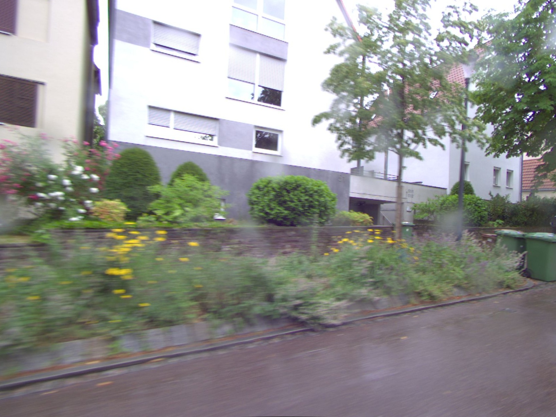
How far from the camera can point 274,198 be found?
10688mm

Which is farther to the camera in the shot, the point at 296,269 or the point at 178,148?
the point at 178,148

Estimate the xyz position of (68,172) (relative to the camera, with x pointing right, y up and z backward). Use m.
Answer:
(-5.13, 0.85, -8.50)

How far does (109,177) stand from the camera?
9.08m

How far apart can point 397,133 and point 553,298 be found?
214 inches

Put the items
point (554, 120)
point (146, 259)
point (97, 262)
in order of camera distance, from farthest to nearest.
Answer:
1. point (554, 120)
2. point (146, 259)
3. point (97, 262)

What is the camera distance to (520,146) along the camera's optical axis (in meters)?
15.4

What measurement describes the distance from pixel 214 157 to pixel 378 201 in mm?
10517

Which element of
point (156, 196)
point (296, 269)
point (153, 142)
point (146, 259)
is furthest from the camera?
point (153, 142)

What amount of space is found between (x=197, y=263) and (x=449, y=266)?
5269 millimetres

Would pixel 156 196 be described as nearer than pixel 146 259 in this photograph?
No

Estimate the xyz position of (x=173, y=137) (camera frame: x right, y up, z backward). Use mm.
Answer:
(-3803, 2495, -12590)

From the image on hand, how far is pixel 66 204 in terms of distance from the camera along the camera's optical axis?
9.50 m

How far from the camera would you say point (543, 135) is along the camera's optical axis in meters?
15.7

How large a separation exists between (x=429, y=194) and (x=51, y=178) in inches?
698

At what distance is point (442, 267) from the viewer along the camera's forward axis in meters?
6.45

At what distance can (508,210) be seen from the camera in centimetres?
1671

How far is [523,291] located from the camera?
6.78 meters

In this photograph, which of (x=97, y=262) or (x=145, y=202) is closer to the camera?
(x=97, y=262)

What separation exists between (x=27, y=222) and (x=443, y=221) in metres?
16.8

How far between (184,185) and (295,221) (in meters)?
3.50

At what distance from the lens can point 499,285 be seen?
6983 millimetres

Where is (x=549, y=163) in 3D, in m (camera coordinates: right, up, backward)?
(11.09, 1.77, -13.72)
